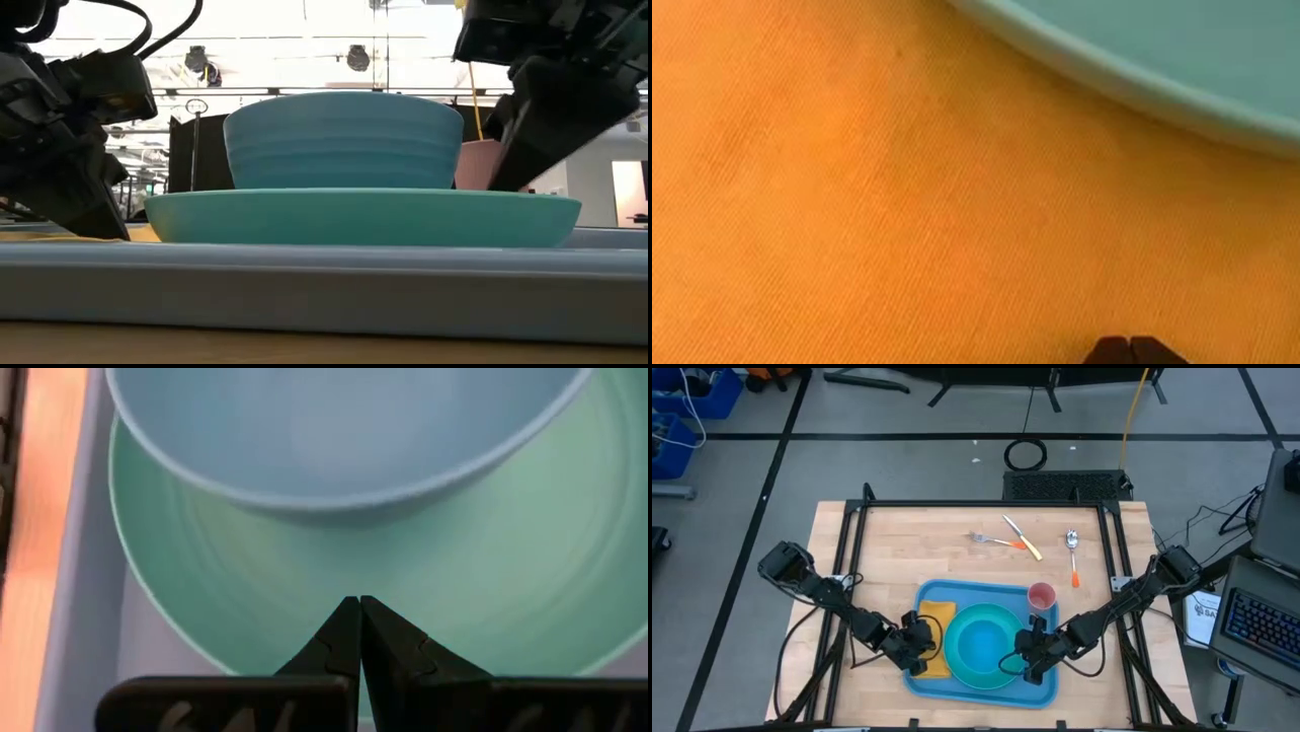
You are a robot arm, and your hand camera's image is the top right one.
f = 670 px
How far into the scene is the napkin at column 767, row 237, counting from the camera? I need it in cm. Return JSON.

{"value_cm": 11.2}

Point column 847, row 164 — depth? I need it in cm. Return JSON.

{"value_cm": 11.7}

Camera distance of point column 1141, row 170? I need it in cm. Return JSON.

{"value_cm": 11.7}

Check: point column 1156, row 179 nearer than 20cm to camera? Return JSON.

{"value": true}

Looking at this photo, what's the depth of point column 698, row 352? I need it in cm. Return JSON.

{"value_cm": 10.4}

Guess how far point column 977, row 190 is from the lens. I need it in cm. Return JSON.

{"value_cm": 11.6}

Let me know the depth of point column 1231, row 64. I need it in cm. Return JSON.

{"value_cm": 12.1}

